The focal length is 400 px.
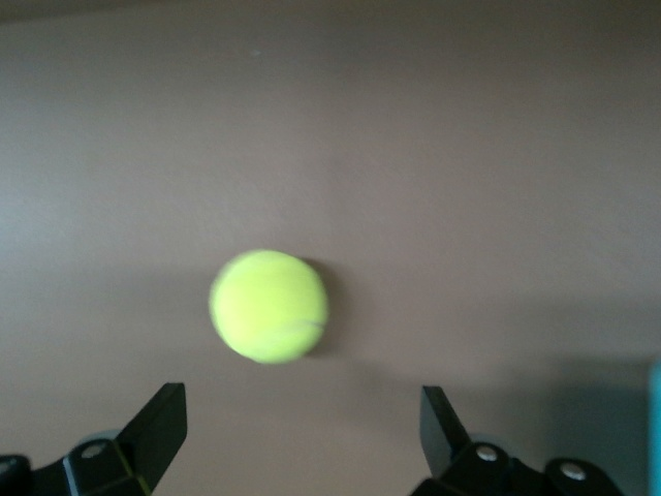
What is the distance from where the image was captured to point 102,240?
318 millimetres

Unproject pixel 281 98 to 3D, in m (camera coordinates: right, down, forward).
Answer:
(-0.037, -0.107, 0.282)

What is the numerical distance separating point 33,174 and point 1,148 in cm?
4.1

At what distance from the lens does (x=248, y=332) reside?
0.231 meters

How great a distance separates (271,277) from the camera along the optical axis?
0.237 meters

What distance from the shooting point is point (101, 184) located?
0.317m

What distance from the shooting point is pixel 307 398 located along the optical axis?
0.919 feet

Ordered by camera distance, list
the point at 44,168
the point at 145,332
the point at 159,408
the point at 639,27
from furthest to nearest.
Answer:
1. the point at 44,168
2. the point at 145,332
3. the point at 639,27
4. the point at 159,408

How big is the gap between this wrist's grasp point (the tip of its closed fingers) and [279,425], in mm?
141

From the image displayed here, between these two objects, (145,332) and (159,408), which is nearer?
(159,408)

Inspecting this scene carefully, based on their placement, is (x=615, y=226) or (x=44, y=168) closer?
(x=615, y=226)

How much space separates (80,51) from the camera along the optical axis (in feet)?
1.052

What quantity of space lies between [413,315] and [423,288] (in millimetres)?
19

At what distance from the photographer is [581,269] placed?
0.240m

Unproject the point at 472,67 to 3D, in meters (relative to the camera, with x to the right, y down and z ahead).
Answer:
(0.089, -0.116, 0.254)

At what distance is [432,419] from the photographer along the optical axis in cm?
13.0

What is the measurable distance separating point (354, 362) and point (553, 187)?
16.9cm

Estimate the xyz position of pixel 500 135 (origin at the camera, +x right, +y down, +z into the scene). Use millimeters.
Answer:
(105, -72, 250)

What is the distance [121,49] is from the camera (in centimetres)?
31.2

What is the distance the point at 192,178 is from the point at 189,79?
0.245 ft

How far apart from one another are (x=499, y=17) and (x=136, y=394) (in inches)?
14.65

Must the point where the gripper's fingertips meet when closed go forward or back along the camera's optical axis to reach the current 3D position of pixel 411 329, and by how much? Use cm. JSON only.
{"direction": "forward", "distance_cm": 10.0}

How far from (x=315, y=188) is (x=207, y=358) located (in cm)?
14.9

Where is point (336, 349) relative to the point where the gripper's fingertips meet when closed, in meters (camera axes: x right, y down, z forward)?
(0.013, 0.009, 0.111)

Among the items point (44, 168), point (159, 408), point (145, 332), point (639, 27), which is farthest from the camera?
point (44, 168)

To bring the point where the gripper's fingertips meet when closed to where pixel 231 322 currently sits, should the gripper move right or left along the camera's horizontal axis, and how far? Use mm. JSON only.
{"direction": "left", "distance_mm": 49}

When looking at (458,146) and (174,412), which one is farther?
(458,146)
